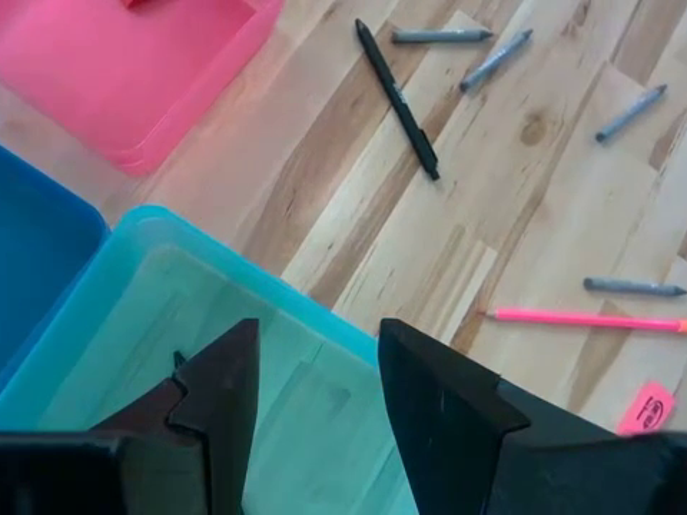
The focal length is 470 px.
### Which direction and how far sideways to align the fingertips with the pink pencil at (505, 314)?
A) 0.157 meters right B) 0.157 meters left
A)

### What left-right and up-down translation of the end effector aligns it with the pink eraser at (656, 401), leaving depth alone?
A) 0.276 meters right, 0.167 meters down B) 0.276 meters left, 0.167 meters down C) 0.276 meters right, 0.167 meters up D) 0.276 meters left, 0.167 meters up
A)

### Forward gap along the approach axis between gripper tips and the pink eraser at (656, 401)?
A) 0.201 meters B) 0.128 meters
A)

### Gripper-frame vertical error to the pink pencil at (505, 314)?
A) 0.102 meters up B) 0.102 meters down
B)

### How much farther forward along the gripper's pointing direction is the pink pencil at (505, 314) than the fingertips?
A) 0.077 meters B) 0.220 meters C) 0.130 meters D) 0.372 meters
B)

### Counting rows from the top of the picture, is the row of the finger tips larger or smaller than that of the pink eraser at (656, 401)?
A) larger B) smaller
B)

